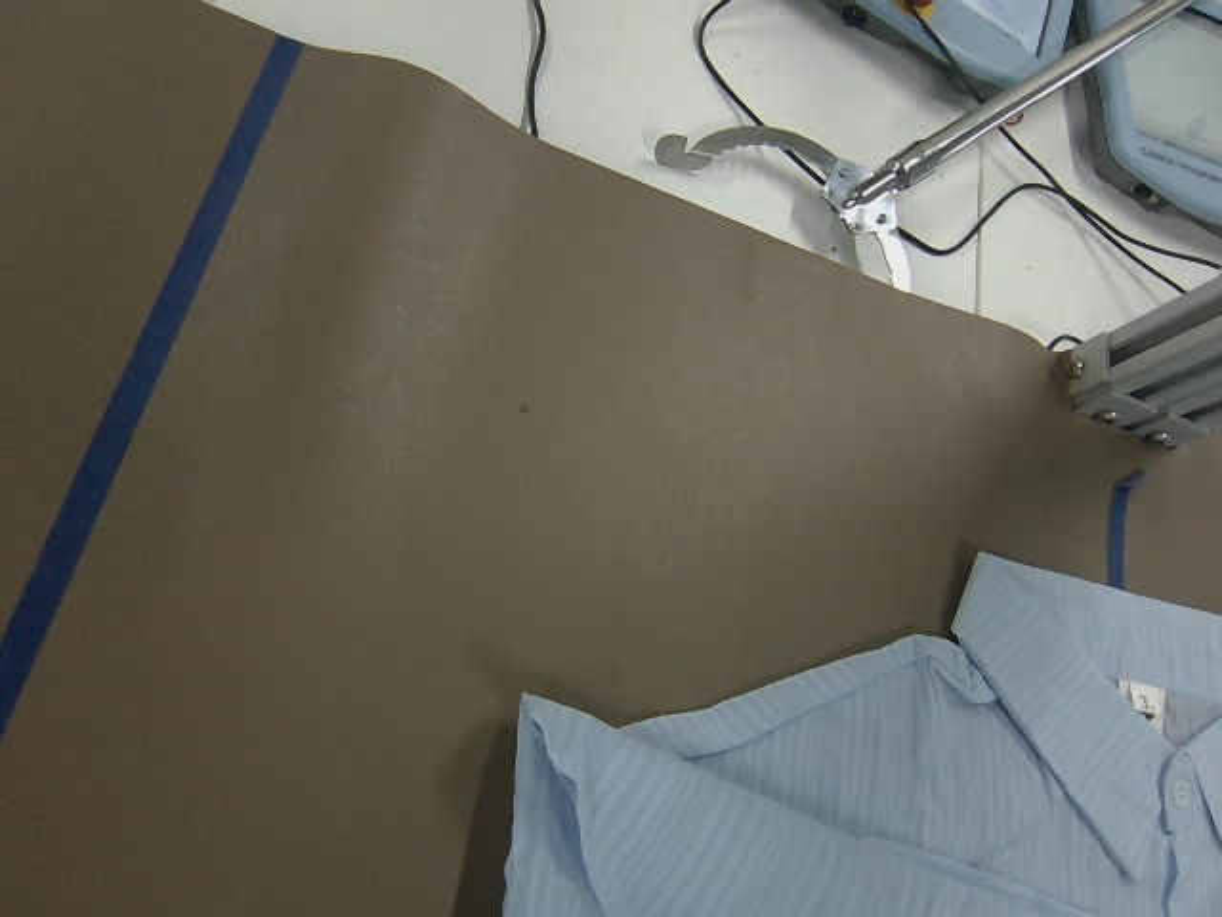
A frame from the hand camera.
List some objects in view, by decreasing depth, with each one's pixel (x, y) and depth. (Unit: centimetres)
light blue device: [1156, 106], 66.5 cm
light blue striped shirt: [1062, 755], 35.3 cm

